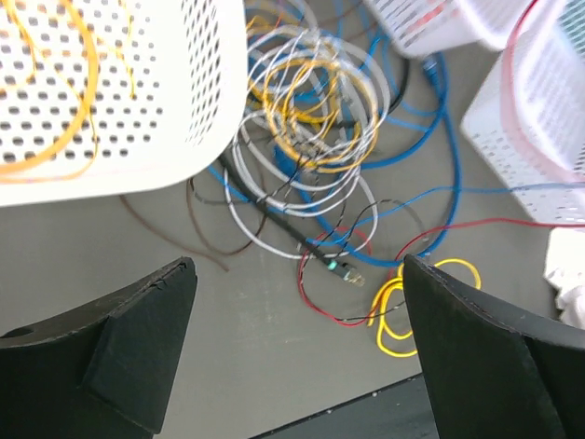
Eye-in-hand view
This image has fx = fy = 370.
* **point column 537, row 372 depth:** 65 millimetres
* **excess range of point column 469, row 272 relative to point column 84, row 418:** 359 millimetres
* **closest to lens, point column 176, row 143 or point column 567, row 334:** point column 567, row 334
* **depth of point column 544, row 385:** 63 millimetres
* **camera-to-point column 471, row 72 distance:** 459 millimetres
* **3D dist point column 84, row 418 to point column 567, row 334:** 100 millimetres
